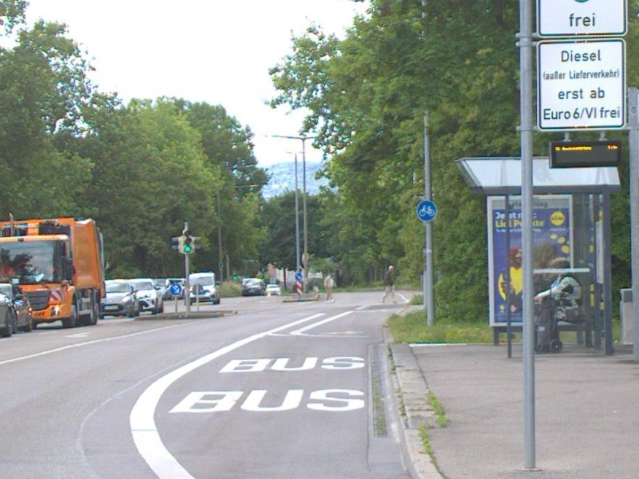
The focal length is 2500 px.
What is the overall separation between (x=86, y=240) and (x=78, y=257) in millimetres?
1188

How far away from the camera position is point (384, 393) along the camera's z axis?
2812cm

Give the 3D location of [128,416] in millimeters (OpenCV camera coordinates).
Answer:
(-1874, 1718, 24388)

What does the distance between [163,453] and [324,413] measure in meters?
4.94

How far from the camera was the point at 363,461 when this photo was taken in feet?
64.1

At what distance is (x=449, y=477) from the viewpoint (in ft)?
54.4

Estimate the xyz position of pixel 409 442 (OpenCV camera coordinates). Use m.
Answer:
(0.77, 1.73, 21.34)

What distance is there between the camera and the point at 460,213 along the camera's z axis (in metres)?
49.7

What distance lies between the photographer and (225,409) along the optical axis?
84.1 ft

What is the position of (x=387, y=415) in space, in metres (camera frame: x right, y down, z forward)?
(0.67, 1.71, 24.43)

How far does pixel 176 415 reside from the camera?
2443cm

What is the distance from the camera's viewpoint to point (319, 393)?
28103 mm

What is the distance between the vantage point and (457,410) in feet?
73.7

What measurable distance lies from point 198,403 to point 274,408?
1437mm

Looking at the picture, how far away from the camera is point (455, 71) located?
4156cm
